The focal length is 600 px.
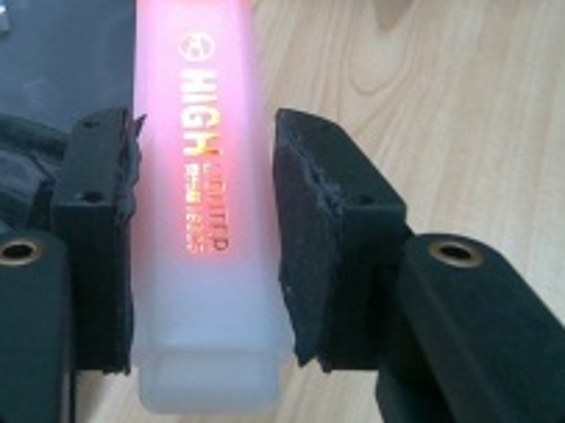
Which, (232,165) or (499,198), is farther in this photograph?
(499,198)

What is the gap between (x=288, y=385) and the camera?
189 mm

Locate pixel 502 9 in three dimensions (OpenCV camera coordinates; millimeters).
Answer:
(102, -96, 304)

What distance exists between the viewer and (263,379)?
9.7cm

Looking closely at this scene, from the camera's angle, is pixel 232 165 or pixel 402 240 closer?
pixel 402 240

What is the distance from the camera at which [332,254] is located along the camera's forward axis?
0.279 feet

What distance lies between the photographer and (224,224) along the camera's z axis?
0.103 metres

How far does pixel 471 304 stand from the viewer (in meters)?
0.072

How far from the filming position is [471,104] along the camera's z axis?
0.267m

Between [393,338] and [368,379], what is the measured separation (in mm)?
117

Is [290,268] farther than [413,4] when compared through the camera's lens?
No

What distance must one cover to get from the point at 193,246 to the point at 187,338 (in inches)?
0.59

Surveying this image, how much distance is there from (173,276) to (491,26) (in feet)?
0.811

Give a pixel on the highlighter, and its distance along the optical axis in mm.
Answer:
(199, 134), 112 mm

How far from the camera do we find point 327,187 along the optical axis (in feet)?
0.288

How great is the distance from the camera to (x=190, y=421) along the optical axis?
0.176 m

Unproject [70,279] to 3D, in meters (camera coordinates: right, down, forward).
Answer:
(-0.026, 0.009, 0.072)

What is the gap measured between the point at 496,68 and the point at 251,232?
0.701 feet
